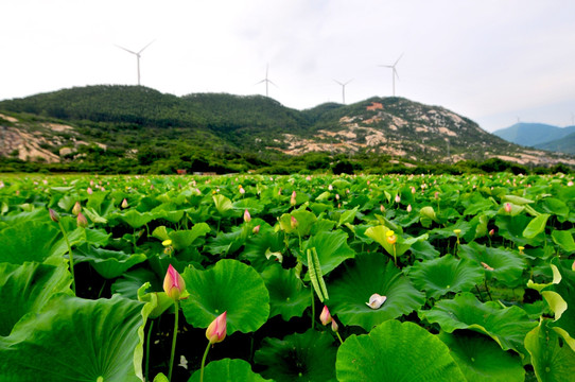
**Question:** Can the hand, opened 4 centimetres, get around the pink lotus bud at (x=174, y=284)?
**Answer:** No

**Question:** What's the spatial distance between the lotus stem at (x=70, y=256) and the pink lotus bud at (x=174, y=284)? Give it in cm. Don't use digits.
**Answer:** Sixty centimetres

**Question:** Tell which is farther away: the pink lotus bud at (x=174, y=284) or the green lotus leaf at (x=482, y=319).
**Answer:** The green lotus leaf

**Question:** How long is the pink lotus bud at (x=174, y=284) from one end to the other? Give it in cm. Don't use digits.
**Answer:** Eleven centimetres

